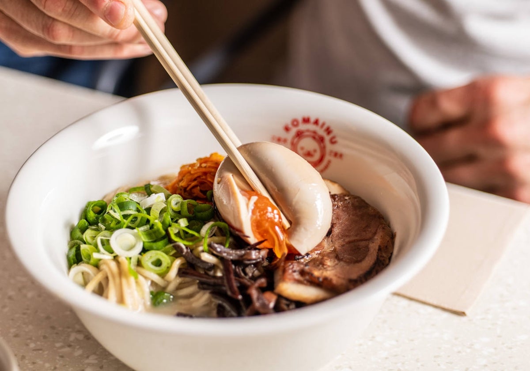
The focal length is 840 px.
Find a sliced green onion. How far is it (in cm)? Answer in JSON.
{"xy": [126, 242], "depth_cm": 40.4}
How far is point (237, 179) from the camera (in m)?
0.41
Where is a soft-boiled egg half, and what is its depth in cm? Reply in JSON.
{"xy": [285, 193], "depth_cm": 41.0}
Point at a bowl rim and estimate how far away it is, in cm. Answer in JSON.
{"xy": [278, 319], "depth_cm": 32.9}
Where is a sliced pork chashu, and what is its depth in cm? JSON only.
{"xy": [339, 254], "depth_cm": 40.9}
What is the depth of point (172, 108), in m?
0.47
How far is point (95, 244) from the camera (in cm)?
40.6
